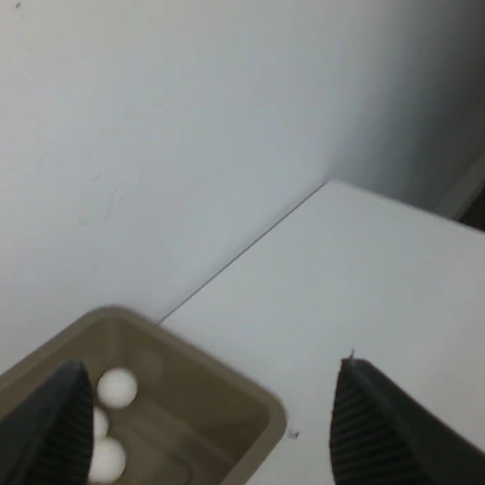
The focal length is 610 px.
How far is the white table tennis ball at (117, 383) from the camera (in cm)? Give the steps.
Real span ~ 4.1 cm
Opposite edges: (117, 367), (117, 409)
Span in the image = 409 - 367 = 42 px
Distance = focal length * real span / span in the image = 610 * 4.1 / 42 = 59.5 cm
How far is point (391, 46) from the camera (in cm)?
93.4
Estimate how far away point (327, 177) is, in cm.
95.0
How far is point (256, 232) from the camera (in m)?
0.837
